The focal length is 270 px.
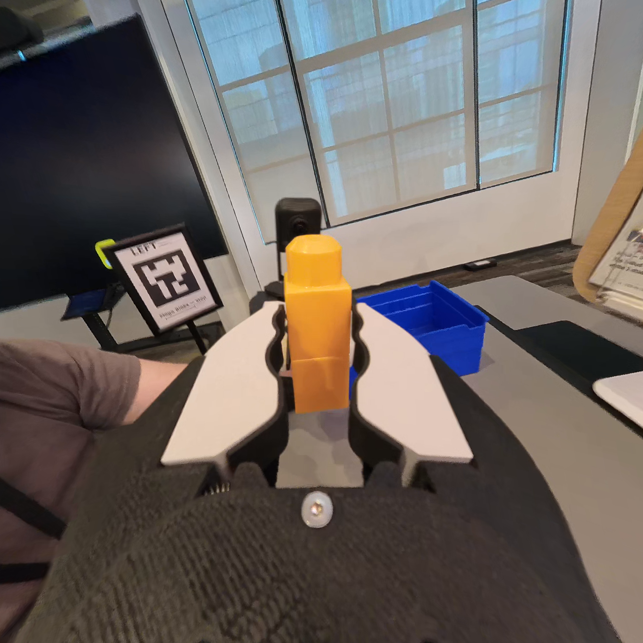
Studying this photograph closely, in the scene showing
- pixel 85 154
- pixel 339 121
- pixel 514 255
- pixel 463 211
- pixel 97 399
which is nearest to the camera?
pixel 97 399

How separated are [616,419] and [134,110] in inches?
70.62

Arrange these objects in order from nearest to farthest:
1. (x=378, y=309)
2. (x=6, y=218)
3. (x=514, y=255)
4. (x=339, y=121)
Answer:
(x=378, y=309), (x=6, y=218), (x=339, y=121), (x=514, y=255)

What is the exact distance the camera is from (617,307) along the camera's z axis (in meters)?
0.286

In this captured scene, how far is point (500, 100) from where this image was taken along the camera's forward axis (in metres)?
2.444

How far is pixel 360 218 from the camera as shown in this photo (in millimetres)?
2853

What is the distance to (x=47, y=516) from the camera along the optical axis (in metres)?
0.291

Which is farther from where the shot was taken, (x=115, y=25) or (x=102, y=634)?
(x=115, y=25)

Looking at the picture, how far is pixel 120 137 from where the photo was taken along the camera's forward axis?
1.228m

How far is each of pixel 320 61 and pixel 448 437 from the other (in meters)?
3.226

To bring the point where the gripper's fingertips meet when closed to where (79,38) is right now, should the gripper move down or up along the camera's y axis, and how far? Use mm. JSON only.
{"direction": "up", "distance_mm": 1142}

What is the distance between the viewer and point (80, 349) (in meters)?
0.381

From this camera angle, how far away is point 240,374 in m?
0.086

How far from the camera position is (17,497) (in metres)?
0.277

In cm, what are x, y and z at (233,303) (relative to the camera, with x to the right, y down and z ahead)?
(-94.1, -19.5, 287.6)

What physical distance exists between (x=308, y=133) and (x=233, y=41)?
2.944 feet

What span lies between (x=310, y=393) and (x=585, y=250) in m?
0.418

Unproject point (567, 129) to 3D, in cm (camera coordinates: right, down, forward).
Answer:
(224.6, -175.7, 246.4)

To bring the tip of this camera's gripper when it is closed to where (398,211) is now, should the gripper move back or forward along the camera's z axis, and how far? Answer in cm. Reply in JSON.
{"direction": "forward", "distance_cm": 262.4}

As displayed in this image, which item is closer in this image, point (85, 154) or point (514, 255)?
point (85, 154)

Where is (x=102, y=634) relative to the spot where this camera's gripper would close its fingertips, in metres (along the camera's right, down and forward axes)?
(-0.029, 0.050, -0.108)

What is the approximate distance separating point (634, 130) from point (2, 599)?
376.6 centimetres

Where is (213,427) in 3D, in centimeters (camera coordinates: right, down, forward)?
(-2.8, 2.7, 6.9)

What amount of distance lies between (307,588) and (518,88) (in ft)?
11.924

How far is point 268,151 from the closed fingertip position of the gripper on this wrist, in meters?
3.001

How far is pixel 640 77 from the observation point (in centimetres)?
198.7

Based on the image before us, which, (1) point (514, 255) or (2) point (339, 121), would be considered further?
(1) point (514, 255)
